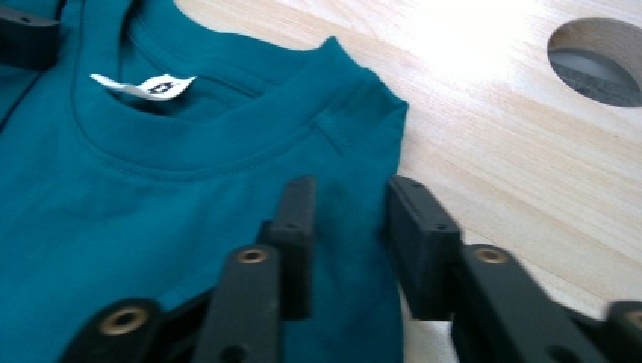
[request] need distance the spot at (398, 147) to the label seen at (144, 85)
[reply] 10.1 centimeters.
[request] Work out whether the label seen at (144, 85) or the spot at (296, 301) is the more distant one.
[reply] The label seen at (144, 85).
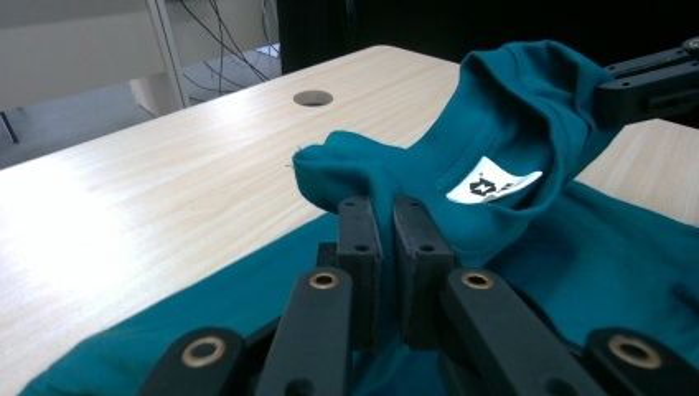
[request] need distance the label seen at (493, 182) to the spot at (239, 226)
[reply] 18.6 centimeters.
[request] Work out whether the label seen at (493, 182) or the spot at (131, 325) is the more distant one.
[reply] The spot at (131, 325).
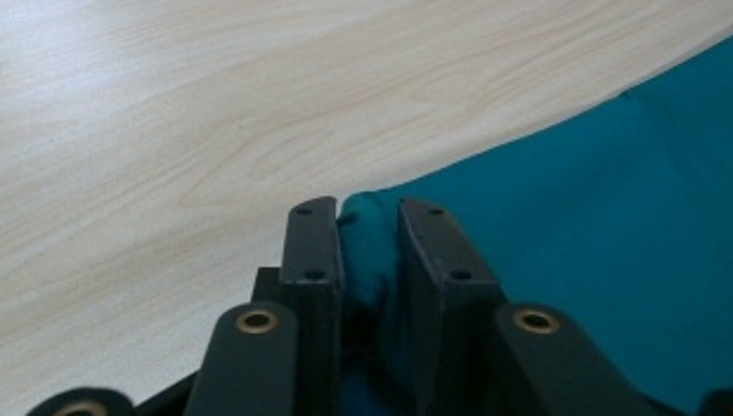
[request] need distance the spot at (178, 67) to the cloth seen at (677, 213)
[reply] 20.0 centimeters.
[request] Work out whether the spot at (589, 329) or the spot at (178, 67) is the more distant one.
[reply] The spot at (178, 67).
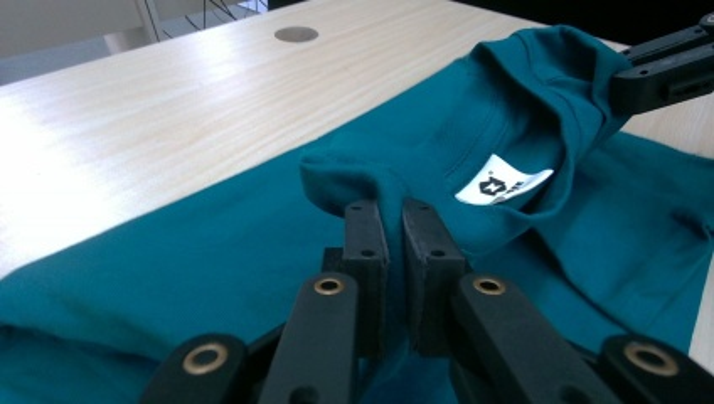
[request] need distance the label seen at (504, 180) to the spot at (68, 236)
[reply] 21.9 centimeters.
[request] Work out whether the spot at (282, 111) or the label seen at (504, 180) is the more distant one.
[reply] The spot at (282, 111).
